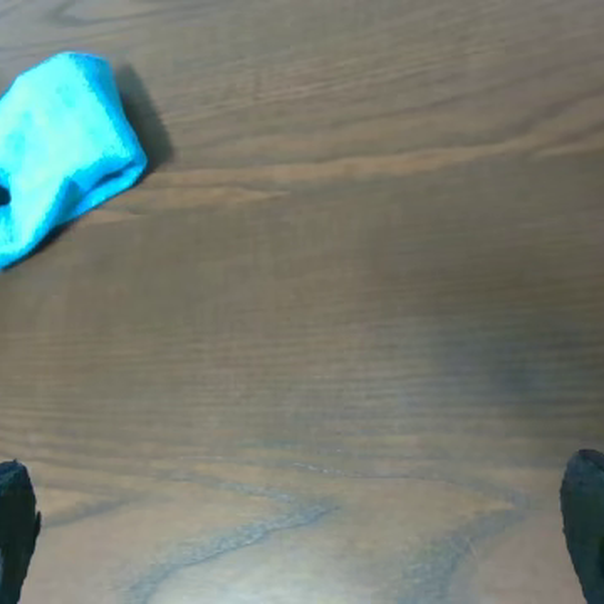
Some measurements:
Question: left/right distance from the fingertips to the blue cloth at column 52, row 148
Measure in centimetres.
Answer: 15.9 cm to the left

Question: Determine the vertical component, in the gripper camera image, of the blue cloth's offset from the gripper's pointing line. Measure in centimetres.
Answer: 1.2 cm up

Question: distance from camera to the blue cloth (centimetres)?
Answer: 36.6 cm

